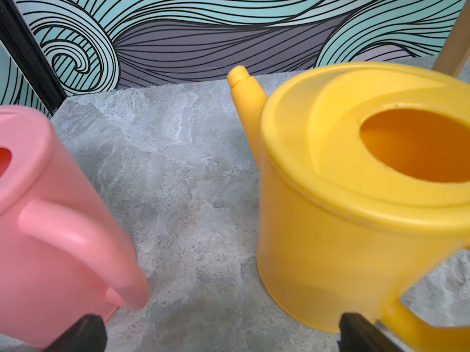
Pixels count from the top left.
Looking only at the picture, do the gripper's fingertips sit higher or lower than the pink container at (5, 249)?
lower
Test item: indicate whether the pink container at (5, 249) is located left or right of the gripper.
left
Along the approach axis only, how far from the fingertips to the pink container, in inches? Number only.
0.6
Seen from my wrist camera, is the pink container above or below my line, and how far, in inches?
0.9 up
